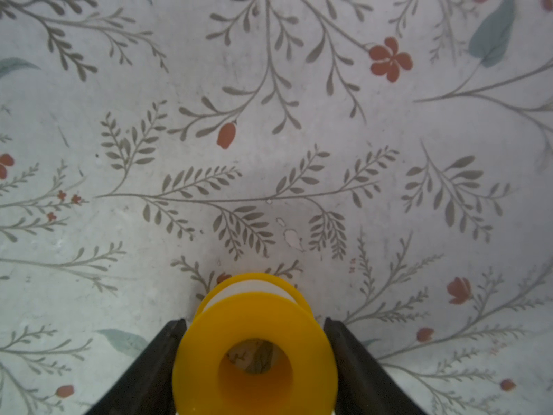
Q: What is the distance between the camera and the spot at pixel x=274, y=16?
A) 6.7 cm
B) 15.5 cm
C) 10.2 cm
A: C
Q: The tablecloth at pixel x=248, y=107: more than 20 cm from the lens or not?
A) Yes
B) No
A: B
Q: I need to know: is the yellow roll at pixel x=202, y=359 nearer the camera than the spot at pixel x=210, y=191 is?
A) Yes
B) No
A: A
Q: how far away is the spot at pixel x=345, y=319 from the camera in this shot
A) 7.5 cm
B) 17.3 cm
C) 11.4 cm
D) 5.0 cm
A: C
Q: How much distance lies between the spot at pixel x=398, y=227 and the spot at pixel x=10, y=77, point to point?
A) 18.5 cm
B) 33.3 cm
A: A
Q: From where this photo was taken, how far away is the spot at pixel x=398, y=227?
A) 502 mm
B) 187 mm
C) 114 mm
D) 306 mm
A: C
